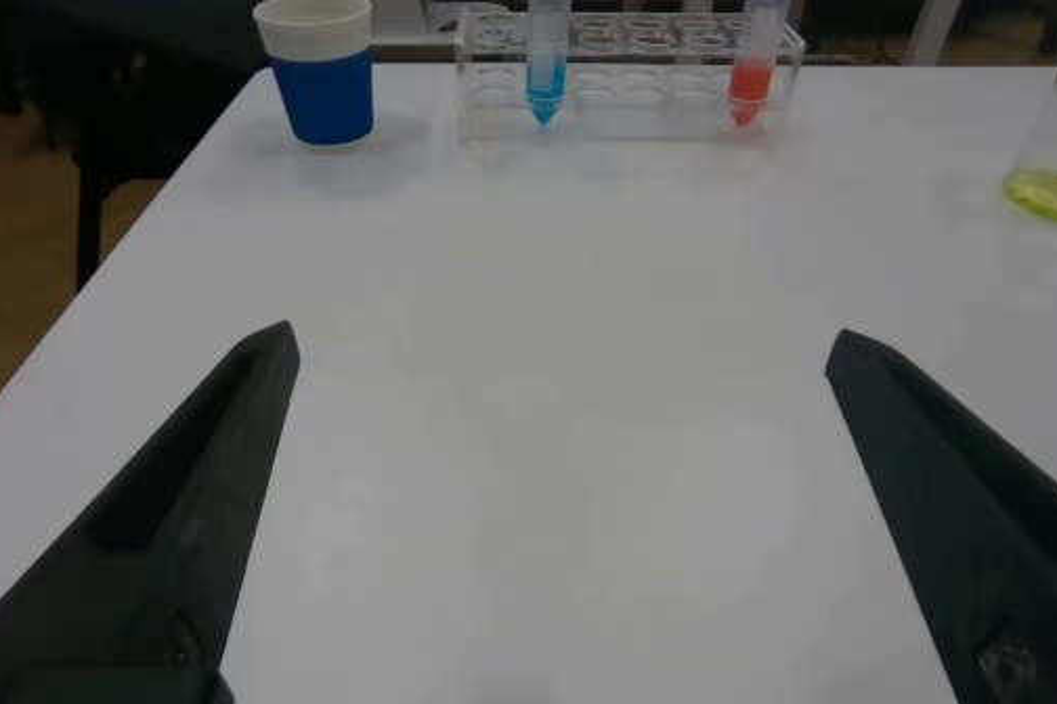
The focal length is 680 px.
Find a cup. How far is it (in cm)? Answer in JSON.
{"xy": [317, 51], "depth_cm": 43.8}
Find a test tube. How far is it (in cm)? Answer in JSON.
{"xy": [546, 53], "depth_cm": 46.1}
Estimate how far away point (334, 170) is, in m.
0.473
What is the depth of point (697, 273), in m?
0.385
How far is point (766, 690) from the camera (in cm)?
21.8
